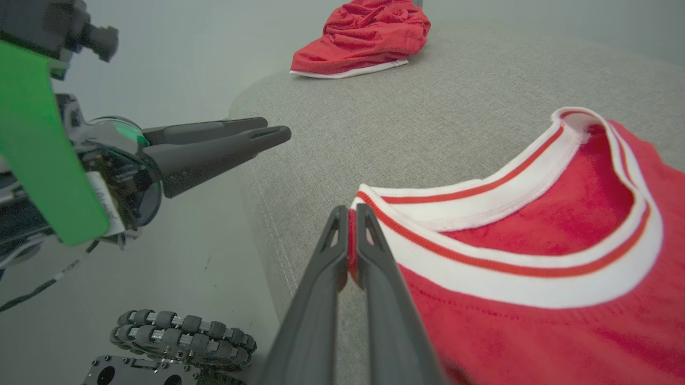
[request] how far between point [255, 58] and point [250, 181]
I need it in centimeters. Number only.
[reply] 62.6
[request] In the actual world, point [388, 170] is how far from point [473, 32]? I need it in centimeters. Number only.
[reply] 28.3
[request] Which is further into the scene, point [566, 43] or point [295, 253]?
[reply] point [566, 43]
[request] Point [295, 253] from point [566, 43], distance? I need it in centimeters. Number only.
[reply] 38.2
